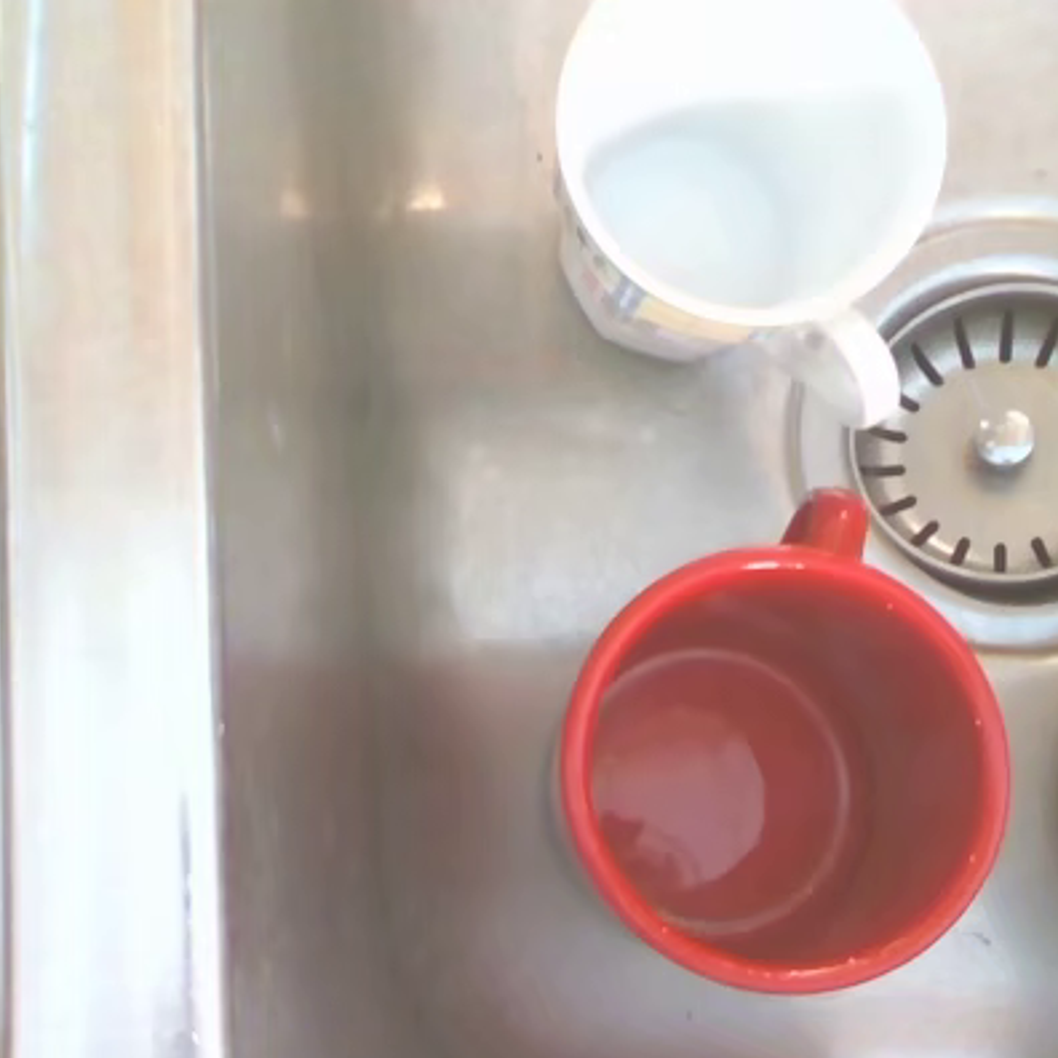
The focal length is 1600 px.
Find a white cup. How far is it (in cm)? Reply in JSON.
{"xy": [749, 164], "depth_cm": 41.6}
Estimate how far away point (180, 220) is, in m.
0.231
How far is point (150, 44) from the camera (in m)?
0.232
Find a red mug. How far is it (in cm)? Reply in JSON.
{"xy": [784, 773], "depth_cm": 42.6}
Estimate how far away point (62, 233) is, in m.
0.230
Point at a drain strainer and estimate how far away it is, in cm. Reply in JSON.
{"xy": [1011, 439], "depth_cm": 43.3}
